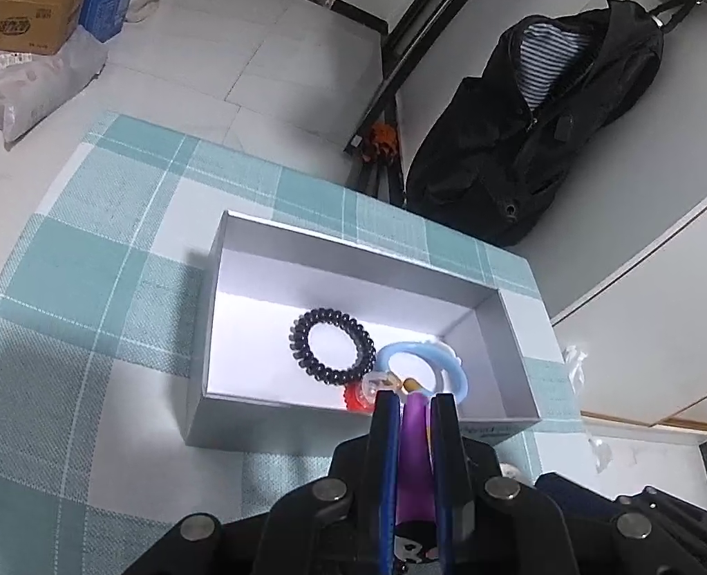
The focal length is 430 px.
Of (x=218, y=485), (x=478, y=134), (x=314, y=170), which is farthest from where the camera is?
(x=314, y=170)

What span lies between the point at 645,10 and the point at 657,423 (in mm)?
1095

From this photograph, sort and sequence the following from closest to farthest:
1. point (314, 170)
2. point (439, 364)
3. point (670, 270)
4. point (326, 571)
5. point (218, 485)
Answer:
1. point (326, 571)
2. point (218, 485)
3. point (439, 364)
4. point (670, 270)
5. point (314, 170)

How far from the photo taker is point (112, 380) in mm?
183

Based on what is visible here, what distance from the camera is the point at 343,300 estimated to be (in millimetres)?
263

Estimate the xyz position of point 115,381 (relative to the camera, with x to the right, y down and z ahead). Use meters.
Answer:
(-0.119, 0.044, 0.184)

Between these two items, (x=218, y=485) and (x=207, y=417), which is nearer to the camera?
(x=207, y=417)

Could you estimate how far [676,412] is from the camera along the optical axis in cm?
90.5

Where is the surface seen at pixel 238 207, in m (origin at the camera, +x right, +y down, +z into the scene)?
(-0.083, -0.057, 0.294)

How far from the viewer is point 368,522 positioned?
0.229 feet

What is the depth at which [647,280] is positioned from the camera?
0.462m

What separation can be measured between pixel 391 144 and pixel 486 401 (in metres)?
1.045

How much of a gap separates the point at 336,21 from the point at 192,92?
4.252 ft

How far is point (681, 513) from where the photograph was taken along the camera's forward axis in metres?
0.149

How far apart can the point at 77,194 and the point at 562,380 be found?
413 mm

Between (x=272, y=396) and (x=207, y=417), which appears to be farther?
(x=272, y=396)

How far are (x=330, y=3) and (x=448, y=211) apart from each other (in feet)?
6.796

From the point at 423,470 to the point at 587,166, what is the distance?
23.10 inches

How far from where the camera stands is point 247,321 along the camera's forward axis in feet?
0.795

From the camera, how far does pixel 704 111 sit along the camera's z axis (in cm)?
35.5

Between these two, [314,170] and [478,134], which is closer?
[478,134]

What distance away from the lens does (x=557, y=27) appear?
0.413 m

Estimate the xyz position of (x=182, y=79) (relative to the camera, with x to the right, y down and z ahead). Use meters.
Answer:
(-0.506, -0.589, 1.052)
